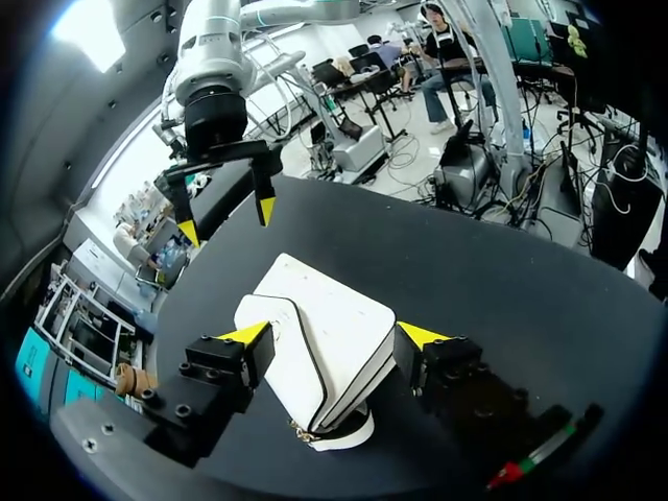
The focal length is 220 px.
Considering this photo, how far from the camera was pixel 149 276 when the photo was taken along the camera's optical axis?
127.2cm

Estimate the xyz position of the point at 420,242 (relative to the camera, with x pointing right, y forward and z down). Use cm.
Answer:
(10.8, 26.3, -0.6)

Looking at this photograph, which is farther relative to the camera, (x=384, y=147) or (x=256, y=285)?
(x=384, y=147)

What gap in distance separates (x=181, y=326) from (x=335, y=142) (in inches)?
76.65

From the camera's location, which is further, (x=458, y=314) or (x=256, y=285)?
(x=256, y=285)

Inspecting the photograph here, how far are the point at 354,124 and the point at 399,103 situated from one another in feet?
5.87

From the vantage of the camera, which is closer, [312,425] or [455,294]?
[312,425]

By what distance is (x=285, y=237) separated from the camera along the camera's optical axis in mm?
426

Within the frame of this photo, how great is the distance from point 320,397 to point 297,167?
2792 millimetres

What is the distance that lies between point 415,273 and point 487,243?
0.10 m

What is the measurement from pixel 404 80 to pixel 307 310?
172.32 inches

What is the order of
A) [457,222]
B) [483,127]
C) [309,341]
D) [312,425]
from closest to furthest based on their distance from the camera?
1. [312,425]
2. [309,341]
3. [457,222]
4. [483,127]

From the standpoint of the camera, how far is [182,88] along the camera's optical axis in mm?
166

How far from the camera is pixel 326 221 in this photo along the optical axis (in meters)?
0.39

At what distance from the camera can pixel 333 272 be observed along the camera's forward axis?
306 millimetres

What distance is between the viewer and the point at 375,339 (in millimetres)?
151

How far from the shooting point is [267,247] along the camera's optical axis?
0.44 metres

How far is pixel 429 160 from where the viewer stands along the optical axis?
5.274ft

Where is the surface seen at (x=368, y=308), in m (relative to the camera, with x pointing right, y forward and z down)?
(0.028, 0.171, 0.049)

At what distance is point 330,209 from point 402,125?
241.9 centimetres

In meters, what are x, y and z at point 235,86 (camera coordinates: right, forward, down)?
(-0.125, 0.204, -0.205)

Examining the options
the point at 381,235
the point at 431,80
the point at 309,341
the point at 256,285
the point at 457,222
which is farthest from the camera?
the point at 431,80

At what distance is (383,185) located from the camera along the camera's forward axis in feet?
5.54
